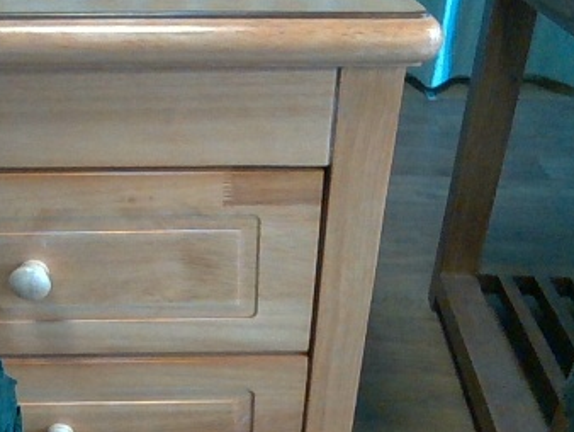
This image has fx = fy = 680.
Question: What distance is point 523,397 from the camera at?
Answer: roughly 75.0 centimetres

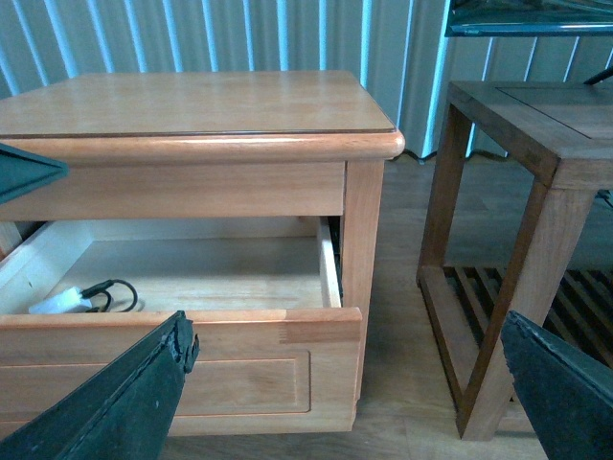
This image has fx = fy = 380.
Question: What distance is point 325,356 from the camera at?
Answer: roughly 30.0 centimetres

